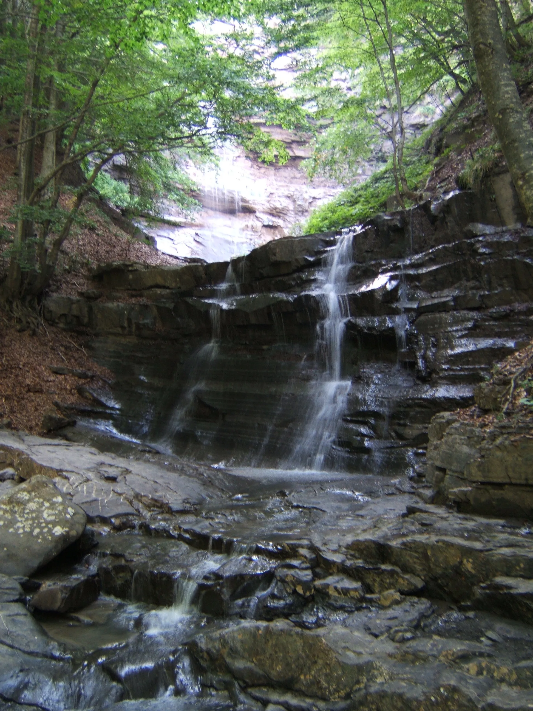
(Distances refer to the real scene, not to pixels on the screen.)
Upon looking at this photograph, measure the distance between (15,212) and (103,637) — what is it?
1045 cm

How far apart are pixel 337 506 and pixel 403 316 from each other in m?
4.91

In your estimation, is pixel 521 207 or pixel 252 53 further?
pixel 252 53

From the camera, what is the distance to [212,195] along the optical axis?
24266 mm

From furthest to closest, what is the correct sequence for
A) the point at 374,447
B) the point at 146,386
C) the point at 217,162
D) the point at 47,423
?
the point at 217,162 → the point at 146,386 → the point at 47,423 → the point at 374,447

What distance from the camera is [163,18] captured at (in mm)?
9711

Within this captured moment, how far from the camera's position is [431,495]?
5246 mm

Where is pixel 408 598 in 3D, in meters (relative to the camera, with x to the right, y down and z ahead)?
(1.06, 1.83, 3.72)

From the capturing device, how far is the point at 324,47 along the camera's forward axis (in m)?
18.9

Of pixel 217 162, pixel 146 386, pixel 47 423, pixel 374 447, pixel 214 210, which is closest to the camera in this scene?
pixel 374 447

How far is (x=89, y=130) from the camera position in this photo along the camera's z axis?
1310 centimetres

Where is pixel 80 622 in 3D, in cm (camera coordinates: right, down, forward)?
(-161, 230, 428)

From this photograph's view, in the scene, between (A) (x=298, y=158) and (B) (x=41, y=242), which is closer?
(B) (x=41, y=242)

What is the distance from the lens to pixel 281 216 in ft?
83.0

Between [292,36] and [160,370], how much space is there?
898 cm

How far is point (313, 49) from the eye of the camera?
25.2 meters

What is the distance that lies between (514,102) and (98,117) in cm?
951

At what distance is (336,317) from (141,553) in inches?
269

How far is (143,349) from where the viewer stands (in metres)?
13.0

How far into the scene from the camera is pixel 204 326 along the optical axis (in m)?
12.5

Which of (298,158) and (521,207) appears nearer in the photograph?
(521,207)

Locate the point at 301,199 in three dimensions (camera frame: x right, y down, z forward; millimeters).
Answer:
(1831, -8242, 26156)

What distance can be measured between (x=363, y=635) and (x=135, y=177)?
1678 cm
